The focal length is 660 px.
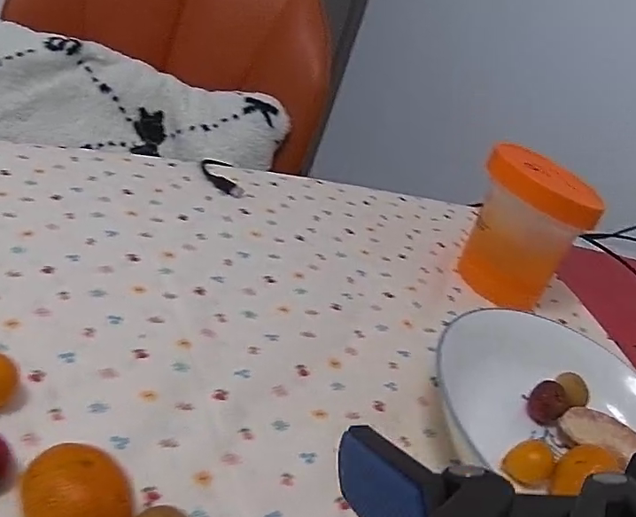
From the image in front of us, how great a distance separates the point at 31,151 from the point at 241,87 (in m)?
0.51

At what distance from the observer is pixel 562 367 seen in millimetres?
425

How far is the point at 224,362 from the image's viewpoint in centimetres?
34.0

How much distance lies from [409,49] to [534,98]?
0.48m

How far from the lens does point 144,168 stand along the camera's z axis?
505 mm

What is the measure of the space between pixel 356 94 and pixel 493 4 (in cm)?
57.9

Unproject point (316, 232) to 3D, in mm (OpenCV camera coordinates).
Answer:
(-1, -20, 511)

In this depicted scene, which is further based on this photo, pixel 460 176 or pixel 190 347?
pixel 460 176

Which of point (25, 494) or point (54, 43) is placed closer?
point (25, 494)

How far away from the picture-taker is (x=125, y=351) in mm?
319

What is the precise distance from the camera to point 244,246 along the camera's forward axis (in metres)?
0.45

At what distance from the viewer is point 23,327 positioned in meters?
0.30

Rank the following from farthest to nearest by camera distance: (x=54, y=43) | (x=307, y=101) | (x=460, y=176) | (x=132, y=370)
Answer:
1. (x=460, y=176)
2. (x=307, y=101)
3. (x=54, y=43)
4. (x=132, y=370)

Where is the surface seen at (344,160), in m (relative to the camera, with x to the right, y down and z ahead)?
(0.080, -0.283, 1.910)

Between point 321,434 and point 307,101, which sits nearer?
point 321,434

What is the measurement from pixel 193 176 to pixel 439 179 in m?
1.10

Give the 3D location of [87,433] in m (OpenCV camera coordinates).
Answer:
(-0.097, 0.076, 0.265)

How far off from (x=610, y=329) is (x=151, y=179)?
42.7 centimetres

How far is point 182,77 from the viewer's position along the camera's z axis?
0.94m

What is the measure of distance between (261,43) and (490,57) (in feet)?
2.26

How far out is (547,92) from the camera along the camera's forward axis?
4.120ft

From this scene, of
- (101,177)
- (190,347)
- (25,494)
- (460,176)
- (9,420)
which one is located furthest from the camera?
(460,176)

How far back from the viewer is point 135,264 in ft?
1.27
